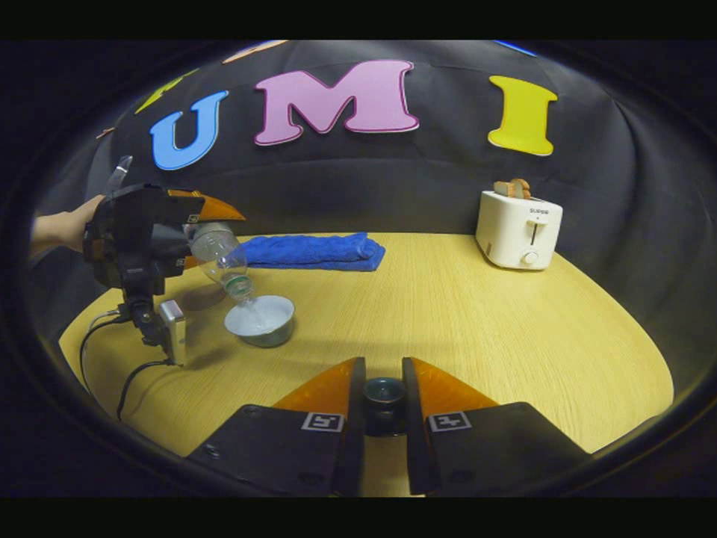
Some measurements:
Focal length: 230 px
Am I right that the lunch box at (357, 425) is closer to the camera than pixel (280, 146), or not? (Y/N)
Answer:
No lunch box in view, so I can't say.
What depth does the camera see the white toaster at?
Answer:
0.306 m
From where this photo was taken, how far away is pixel (241, 145)?
Answer:
0.440 m
Give an estimate of the distance between pixel (388, 401) and pixel (446, 378).
Answer:
0.035 m
